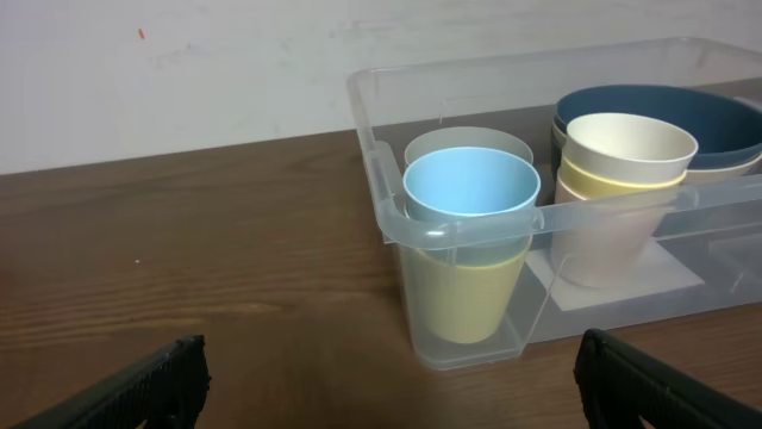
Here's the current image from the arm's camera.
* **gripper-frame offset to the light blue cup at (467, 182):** 5.6 cm to the right, 2.1 cm down, 16.9 cm forward
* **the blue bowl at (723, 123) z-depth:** 35.4 cm
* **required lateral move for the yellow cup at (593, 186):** right
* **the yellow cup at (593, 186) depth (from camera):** 25.3 cm
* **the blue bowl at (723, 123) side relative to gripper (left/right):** right
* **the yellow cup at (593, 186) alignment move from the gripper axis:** 13.8 cm to the right, 2.2 cm down
